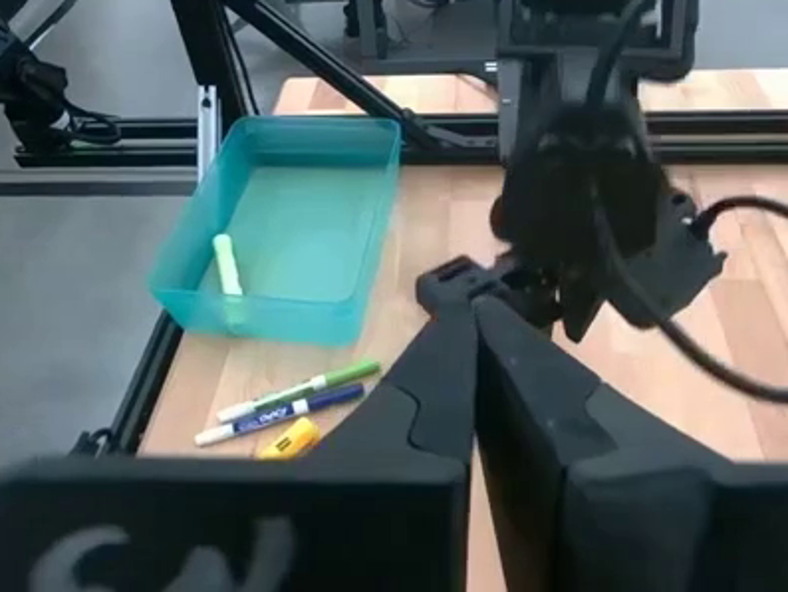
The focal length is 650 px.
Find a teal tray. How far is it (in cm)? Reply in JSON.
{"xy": [294, 193], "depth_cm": 71.3}
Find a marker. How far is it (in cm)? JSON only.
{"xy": [338, 376], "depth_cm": 52.9}
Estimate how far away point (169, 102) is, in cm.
247.3
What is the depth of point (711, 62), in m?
2.37
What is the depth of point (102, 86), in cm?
261.5
